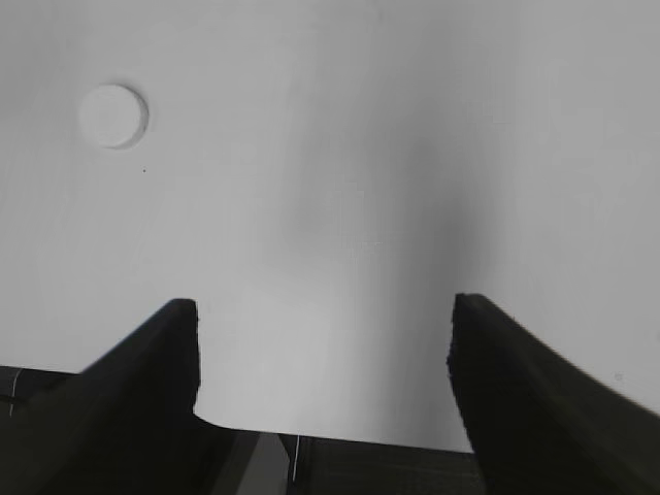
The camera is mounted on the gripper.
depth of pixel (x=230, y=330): 31.5 centimeters.
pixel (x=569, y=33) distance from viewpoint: 31.3 centimeters.
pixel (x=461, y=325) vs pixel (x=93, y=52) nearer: Pixel (x=461, y=325).
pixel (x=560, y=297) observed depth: 31.3 centimeters.
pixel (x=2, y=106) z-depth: 31.8 centimeters.
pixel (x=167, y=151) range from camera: 31.6 centimeters.
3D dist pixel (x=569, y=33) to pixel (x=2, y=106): 35.4 centimeters.
